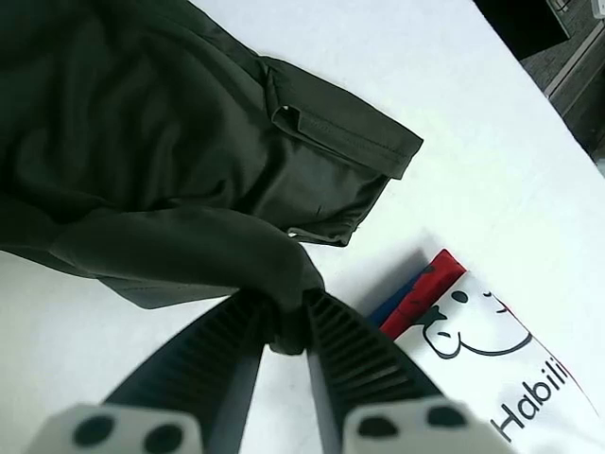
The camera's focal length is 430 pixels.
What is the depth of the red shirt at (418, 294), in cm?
31.9
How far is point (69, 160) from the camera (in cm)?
25.0
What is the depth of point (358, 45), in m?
0.34
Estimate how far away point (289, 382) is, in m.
0.31
